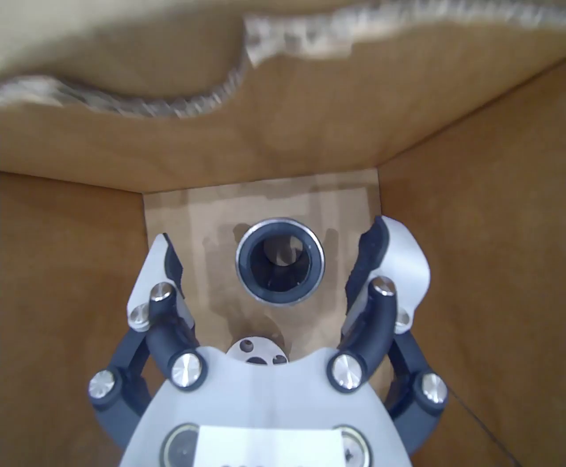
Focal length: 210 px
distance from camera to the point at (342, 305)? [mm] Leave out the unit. 184
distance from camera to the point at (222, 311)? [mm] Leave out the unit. 197
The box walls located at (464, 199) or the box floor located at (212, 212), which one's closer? box walls
